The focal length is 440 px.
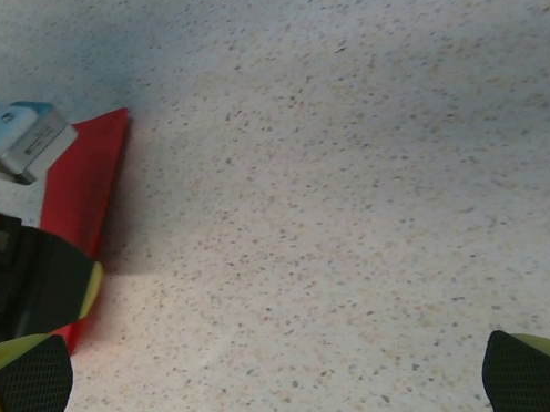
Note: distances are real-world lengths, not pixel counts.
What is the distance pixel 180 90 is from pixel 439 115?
18.3cm

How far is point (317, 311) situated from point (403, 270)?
54 mm

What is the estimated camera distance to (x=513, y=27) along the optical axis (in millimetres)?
235

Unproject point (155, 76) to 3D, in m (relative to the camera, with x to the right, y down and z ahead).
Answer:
(-0.092, -0.100, 0.331)

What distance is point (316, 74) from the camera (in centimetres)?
27.7

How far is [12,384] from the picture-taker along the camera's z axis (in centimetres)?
7.5

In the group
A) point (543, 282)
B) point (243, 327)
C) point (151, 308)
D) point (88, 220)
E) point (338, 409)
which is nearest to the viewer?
point (543, 282)

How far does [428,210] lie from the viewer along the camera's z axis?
0.24 m

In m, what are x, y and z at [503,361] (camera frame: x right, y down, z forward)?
(0.046, 0.031, 0.087)

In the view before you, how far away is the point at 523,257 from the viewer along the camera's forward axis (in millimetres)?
215

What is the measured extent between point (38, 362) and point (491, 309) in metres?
0.20

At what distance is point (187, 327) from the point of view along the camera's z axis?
28.2cm

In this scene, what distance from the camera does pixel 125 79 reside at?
343 millimetres

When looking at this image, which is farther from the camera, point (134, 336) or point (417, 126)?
point (134, 336)

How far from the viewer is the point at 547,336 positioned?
206 millimetres

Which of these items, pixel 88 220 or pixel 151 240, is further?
pixel 88 220

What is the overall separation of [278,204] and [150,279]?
0.11 m

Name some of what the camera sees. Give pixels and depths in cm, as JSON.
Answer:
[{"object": "red paper", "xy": [85, 185], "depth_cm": 33.9}]
